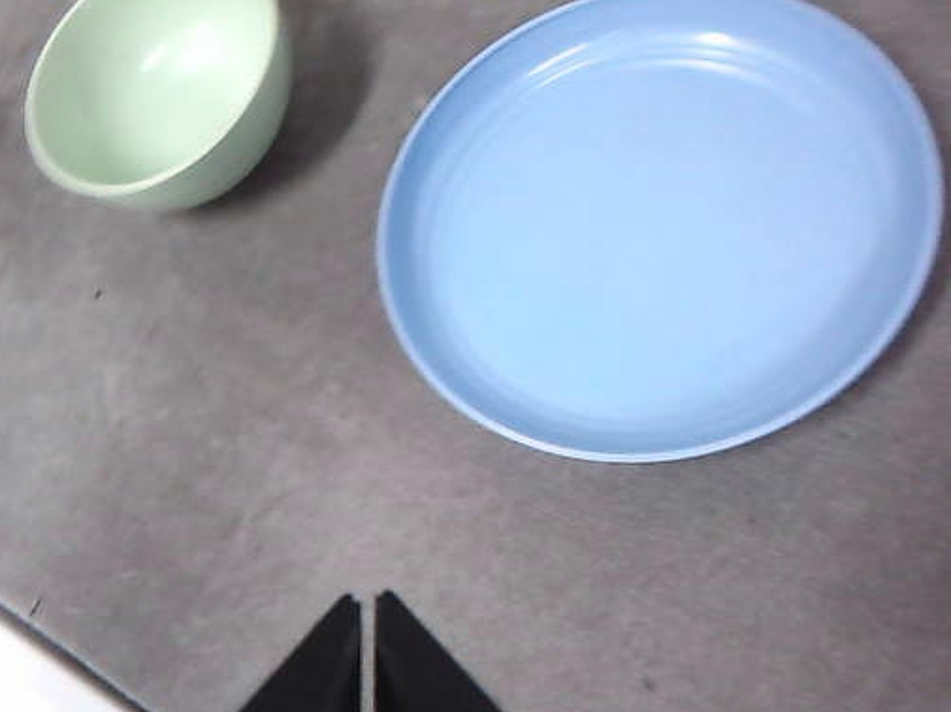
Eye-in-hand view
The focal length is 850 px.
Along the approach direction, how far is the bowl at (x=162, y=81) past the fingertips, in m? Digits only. 0.38
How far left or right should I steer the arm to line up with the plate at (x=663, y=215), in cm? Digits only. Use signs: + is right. 12
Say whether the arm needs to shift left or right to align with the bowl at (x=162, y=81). left
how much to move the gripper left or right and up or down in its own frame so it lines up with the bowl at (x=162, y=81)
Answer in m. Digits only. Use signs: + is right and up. -0.11, 0.07
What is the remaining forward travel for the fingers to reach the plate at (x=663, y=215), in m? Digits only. 0.24
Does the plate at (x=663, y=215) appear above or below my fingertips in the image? above
